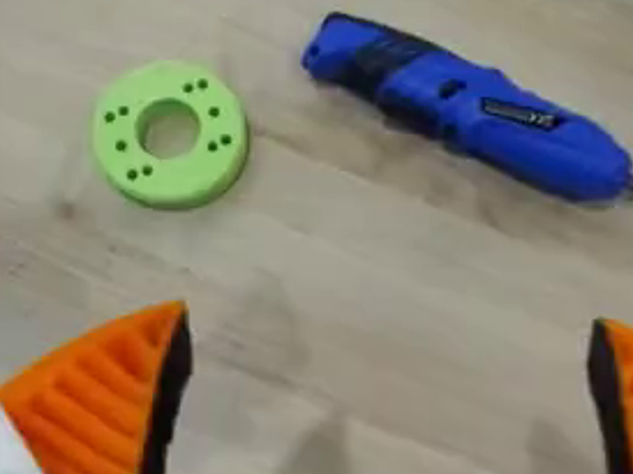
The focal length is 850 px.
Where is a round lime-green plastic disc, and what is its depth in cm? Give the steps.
Position in the image: (167, 183)
Edges: (93, 134), (246, 134)
Apparent size = 246 - 93 = 153 px
Real size ~ 8.8 cm
Distance from the camera = focal length * real size / apparent size = 850 * 8.8 / 153 = 48.9 cm
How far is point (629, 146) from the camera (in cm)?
53.4
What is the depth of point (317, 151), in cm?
52.0
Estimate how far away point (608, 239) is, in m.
0.52
